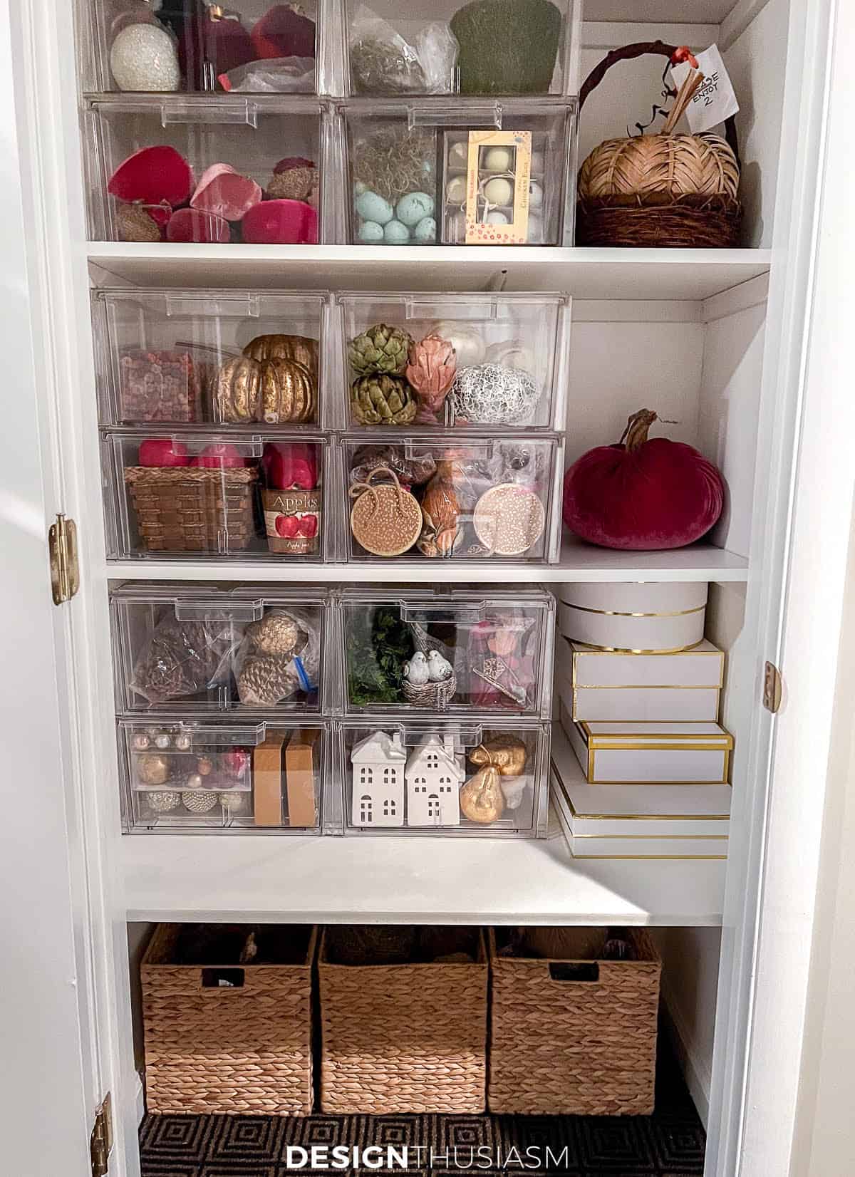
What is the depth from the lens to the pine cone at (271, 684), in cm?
132.3
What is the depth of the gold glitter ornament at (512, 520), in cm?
126.1
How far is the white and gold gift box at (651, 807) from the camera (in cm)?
129.7
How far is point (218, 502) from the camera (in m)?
1.249
